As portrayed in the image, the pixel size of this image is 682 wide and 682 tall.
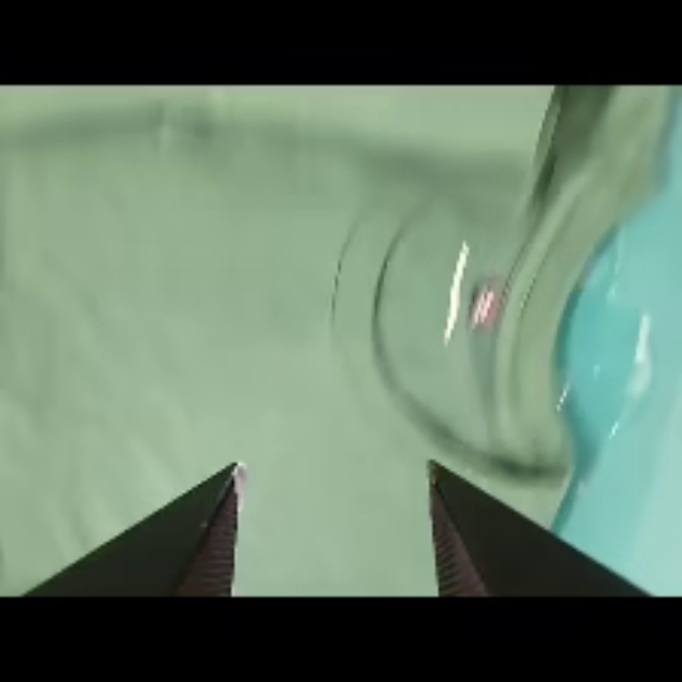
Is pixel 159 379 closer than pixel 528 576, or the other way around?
pixel 528 576

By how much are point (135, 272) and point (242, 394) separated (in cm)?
8.5

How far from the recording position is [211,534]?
0.137 meters

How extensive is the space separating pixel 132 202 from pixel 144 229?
15mm

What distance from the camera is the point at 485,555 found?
126 mm

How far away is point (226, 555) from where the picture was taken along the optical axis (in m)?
0.151

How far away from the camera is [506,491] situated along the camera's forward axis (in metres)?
0.336

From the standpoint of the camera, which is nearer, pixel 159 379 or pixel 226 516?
pixel 226 516

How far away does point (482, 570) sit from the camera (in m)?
0.125

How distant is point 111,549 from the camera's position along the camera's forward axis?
0.120 meters

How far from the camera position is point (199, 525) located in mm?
131

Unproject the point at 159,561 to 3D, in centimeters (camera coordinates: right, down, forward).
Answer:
(-2.3, 3.0, 11.5)

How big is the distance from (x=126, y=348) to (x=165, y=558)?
0.268 metres

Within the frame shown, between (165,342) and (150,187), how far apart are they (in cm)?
7.9

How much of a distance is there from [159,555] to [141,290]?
0.871ft

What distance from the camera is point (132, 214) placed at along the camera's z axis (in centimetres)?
36.0

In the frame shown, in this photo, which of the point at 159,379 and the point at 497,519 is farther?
the point at 159,379

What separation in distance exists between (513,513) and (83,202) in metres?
0.302

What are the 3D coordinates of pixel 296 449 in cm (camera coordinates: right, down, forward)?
(0.0, 3.6, 35.8)

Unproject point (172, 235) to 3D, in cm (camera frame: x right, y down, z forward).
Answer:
(-6.3, -7.3, 35.5)

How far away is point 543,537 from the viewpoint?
12.5 centimetres
